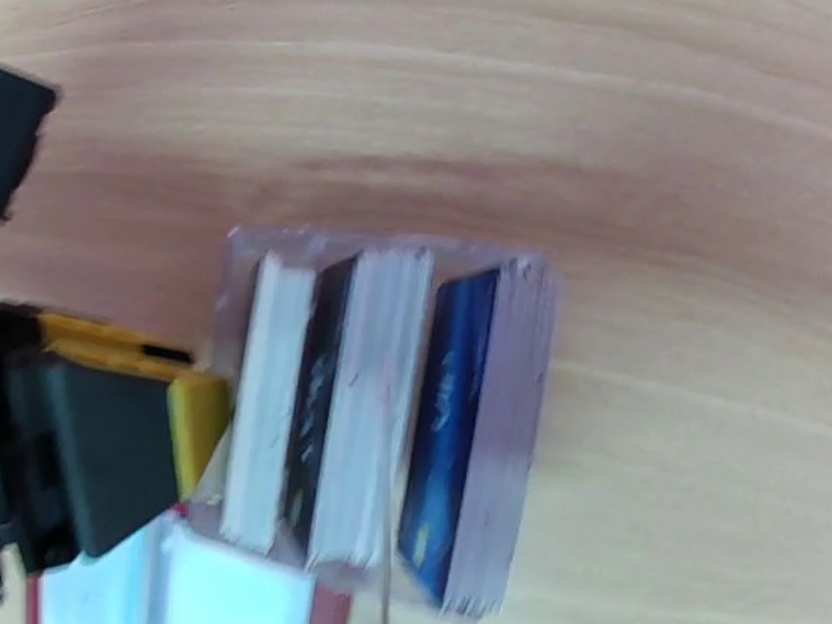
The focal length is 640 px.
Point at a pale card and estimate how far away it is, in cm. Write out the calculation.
Position in the image: (258, 392)
Endpoints: (243, 546), (288, 267)
Apparent span = √((288 - 243)² + (546 - 267)²) = 283 px
Real span ≈ 8.4 cm
Depth = focal length · real span / apparent span = 640 · 8.4 / 283 = 19.0 cm
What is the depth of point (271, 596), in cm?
23.5
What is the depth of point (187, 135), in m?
0.251
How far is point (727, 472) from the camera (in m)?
0.212
